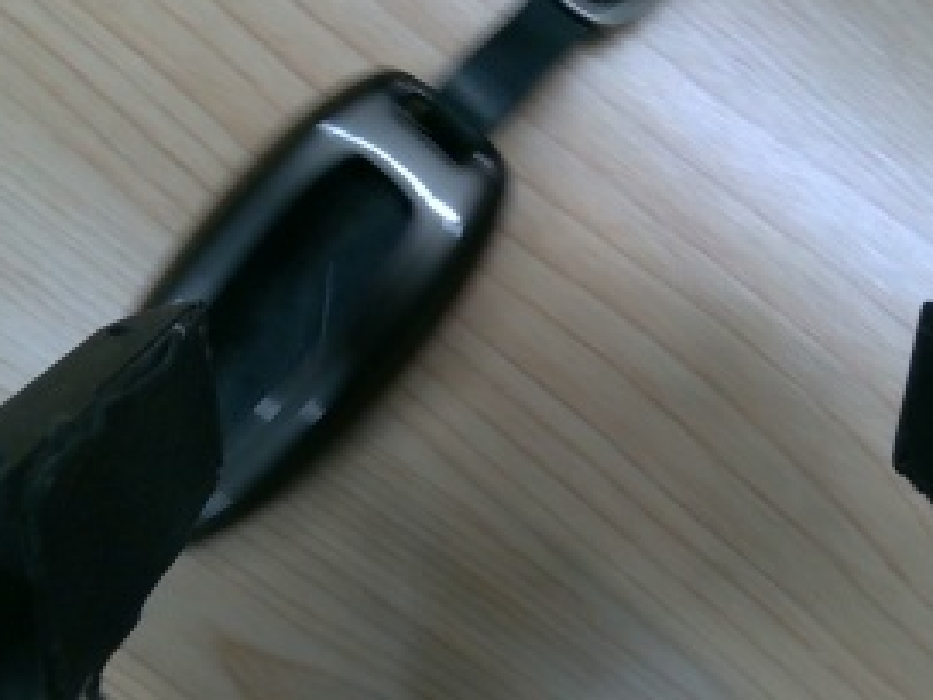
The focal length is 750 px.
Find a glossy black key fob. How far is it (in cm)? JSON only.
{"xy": [327, 262], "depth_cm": 11.9}
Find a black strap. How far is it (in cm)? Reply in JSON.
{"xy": [499, 73], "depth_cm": 12.5}
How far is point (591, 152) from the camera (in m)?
0.127
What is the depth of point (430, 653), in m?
0.135
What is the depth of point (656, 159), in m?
0.126
